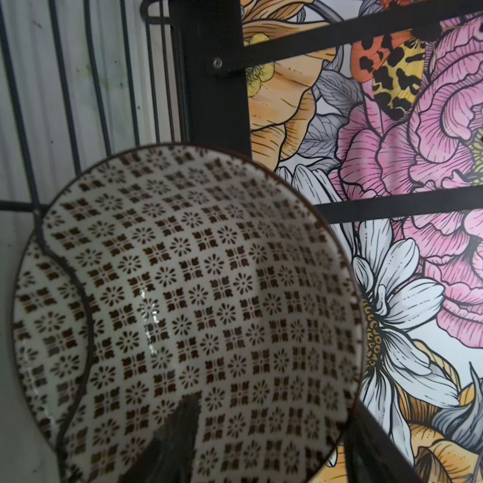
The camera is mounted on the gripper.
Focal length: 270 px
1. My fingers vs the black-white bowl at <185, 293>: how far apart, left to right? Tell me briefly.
For the black-white bowl at <185, 293>: 38mm left.
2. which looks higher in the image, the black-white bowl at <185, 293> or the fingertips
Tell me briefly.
In the image, the black-white bowl at <185, 293> appears higher than the fingertips.
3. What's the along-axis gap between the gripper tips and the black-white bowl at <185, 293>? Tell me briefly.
That'd be 43mm.
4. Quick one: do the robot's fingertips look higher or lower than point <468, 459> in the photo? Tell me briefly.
The robot's fingertips are higher in the photo.
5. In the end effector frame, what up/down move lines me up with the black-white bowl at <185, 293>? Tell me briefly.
Roughly 17mm up.
